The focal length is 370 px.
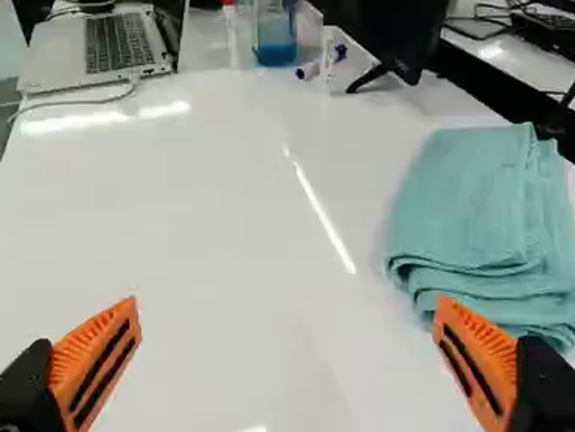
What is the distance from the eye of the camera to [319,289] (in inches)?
11.50

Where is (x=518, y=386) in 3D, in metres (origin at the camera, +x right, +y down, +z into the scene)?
(0.070, 0.052, 0.112)

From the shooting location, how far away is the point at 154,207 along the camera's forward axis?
0.36 metres

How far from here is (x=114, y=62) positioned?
587 millimetres

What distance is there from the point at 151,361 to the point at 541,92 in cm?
57.8

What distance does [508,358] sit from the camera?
13.1 centimetres

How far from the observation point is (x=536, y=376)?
0.11 m

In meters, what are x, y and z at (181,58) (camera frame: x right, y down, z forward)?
(-0.180, -0.266, 0.632)

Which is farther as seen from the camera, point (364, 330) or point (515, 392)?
point (364, 330)

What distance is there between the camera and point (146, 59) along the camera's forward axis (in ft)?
1.95

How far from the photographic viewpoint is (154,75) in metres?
0.58

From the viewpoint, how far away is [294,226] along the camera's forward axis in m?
0.34

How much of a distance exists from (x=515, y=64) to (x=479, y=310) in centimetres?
49.1

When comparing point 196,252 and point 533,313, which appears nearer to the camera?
point 533,313

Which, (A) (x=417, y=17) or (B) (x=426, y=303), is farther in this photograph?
(A) (x=417, y=17)

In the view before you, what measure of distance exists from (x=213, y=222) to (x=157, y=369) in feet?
0.46

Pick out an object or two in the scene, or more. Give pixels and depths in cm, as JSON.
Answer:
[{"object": "folded towel", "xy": [484, 227], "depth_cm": 29.8}, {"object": "glossy white worktop", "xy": [221, 195], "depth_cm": 37.6}]

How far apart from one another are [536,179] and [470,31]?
0.46 meters
